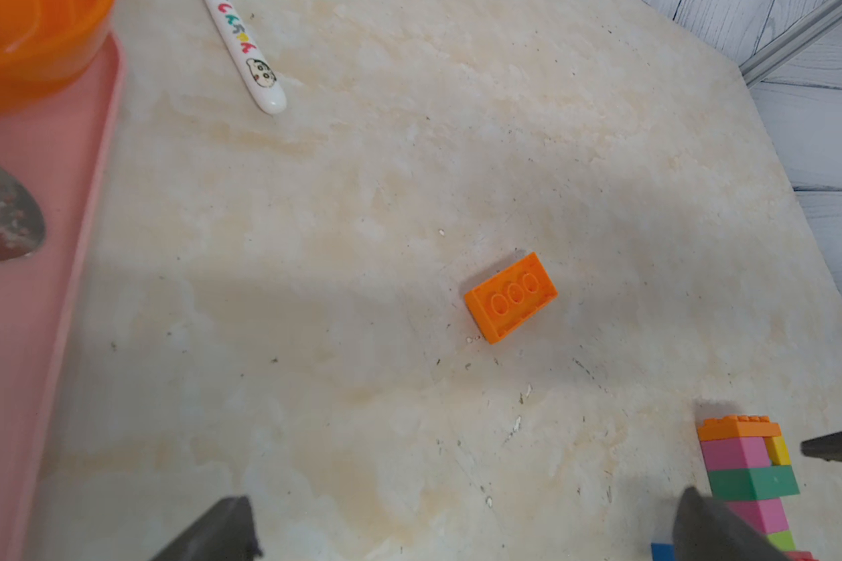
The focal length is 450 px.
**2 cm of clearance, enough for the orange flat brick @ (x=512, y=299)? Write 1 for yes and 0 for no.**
0

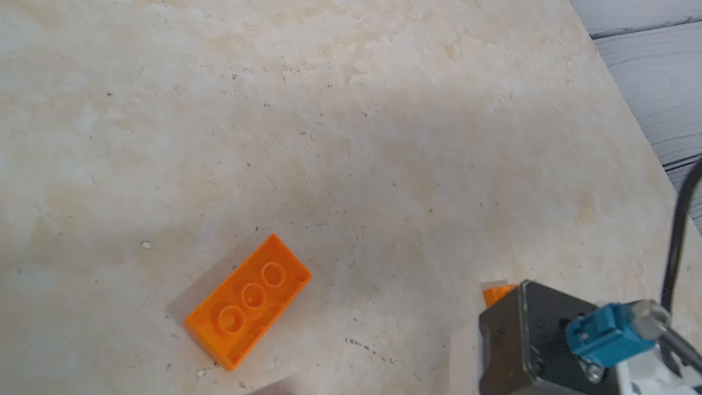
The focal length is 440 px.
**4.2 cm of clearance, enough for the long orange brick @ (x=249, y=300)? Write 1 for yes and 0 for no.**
1

